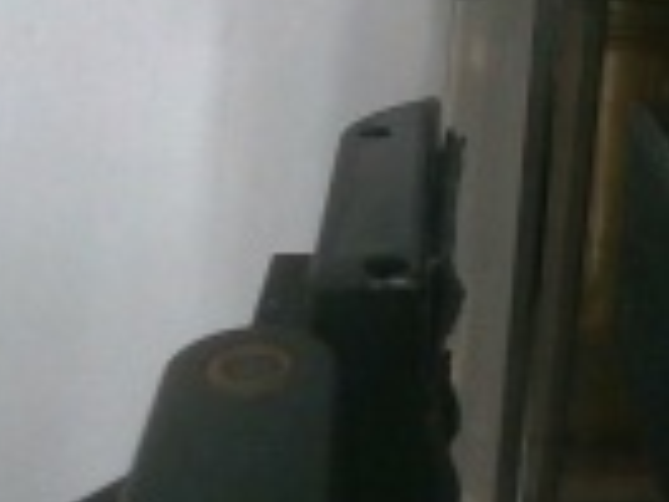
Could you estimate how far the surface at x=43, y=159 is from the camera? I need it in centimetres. 16.7 cm.
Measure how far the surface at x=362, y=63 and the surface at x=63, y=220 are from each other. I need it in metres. 0.052 m.
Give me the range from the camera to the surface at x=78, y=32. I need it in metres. 0.164 m.
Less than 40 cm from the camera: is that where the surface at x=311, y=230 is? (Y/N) Y.
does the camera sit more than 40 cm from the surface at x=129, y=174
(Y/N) N.
